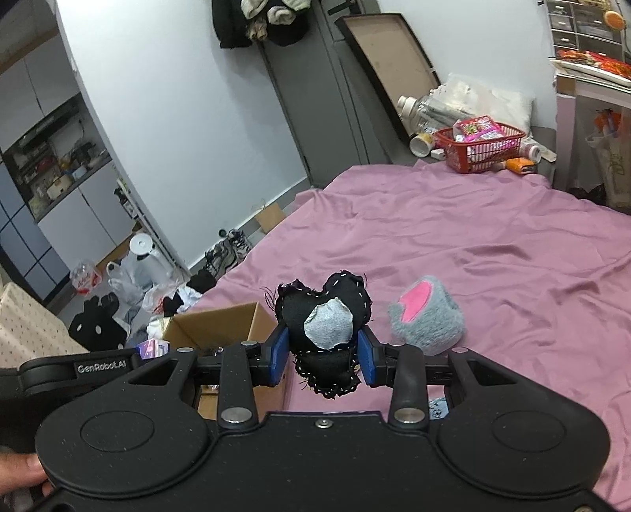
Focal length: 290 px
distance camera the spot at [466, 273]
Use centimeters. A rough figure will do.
About 37 cm.
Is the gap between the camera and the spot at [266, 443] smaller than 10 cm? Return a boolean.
true
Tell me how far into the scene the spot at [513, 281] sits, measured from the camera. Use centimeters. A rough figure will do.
That's 32 cm.
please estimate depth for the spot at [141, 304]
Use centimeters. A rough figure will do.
About 143 cm.
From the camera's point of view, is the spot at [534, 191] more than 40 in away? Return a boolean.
false
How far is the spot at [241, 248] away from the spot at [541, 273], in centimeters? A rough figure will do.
Around 129 cm, point to point.
